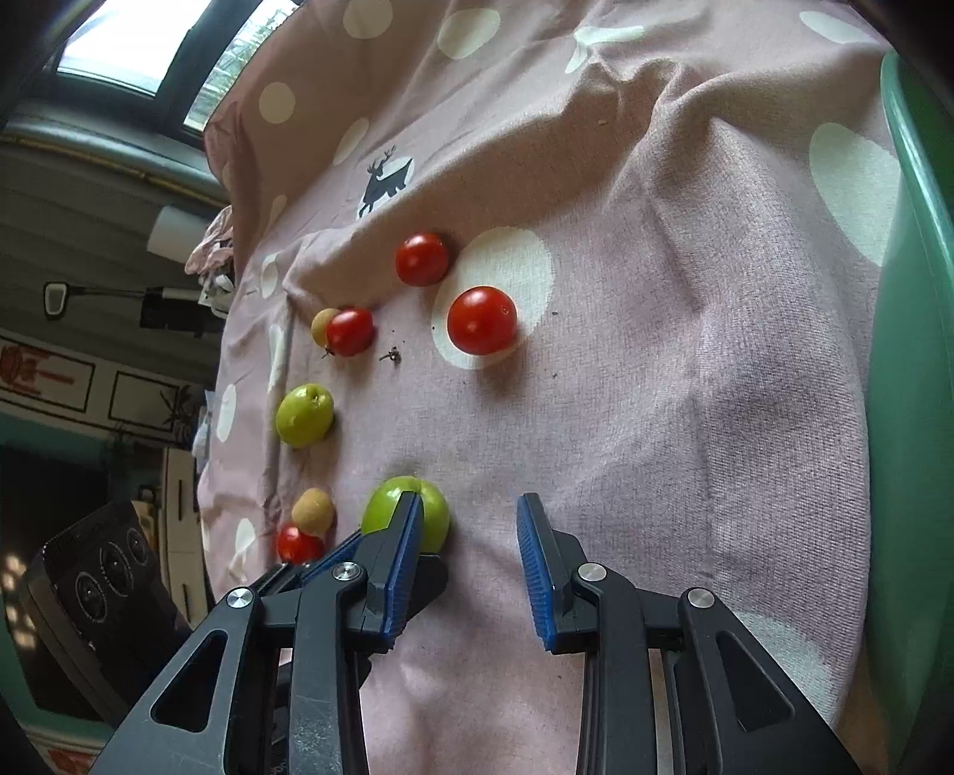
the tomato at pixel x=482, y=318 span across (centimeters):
2.8
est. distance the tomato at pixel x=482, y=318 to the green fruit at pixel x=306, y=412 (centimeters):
12.5
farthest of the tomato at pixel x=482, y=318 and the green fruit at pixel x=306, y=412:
green fruit
